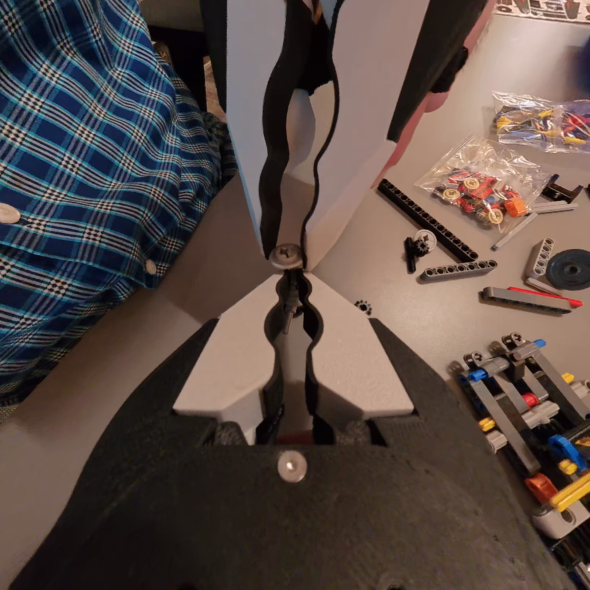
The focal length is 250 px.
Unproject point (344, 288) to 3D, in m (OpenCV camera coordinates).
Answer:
(0.037, -0.005, 0.185)

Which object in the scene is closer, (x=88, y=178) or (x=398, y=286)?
(x=88, y=178)

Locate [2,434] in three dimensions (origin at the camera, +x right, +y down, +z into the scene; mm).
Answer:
(-172, 82, 145)

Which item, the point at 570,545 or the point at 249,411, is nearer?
the point at 249,411

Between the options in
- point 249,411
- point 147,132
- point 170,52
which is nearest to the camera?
point 249,411

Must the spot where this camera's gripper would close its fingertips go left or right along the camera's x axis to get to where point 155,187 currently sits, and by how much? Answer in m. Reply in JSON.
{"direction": "left", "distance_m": 0.087}

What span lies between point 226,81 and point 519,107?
1.082ft

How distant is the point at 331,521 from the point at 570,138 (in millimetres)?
381

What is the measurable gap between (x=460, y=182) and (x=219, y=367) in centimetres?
25.3

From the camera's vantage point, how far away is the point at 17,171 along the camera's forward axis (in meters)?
0.12

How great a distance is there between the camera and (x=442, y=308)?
0.18 meters

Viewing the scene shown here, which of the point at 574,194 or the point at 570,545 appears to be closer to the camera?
the point at 570,545

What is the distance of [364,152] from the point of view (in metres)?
0.09

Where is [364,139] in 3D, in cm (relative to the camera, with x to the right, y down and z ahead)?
(2.4, -5.3, 8.4)

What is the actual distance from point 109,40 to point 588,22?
623 millimetres

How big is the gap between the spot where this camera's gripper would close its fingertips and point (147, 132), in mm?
133

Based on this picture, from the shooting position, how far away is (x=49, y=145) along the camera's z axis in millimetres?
123

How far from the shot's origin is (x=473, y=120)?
267 millimetres

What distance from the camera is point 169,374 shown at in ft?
0.24

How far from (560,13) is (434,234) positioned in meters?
0.51

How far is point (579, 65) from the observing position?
1.019 feet

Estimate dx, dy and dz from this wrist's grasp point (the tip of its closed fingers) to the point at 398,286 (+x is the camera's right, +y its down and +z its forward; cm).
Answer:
(7.7, 0.9, 3.3)

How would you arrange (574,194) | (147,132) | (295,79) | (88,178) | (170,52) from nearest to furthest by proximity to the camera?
(295,79) < (88,178) < (147,132) < (574,194) < (170,52)

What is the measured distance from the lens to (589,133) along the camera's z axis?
0.24 meters

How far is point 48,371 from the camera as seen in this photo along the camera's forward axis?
16.6 centimetres

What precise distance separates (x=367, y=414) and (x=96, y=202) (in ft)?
0.53

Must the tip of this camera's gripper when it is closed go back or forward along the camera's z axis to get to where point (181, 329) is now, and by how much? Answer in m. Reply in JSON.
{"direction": "forward", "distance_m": 0.020}
